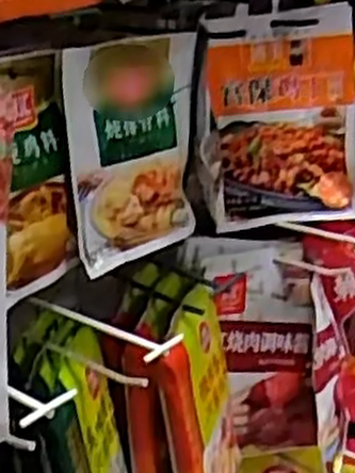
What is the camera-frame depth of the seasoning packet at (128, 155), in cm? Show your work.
Edge pixels: (128, 38), (148, 255)
Physical size parallel to the image plane ≈ 17.0 cm
Size in the image = √((148 − 128)² + (255 − 38)²) = 218 px
Focal length ≈ 850 px
Distance = focal length × physical size ÷ size in the image = 850 × 17.0 ÷ 218 = 66.3 cm
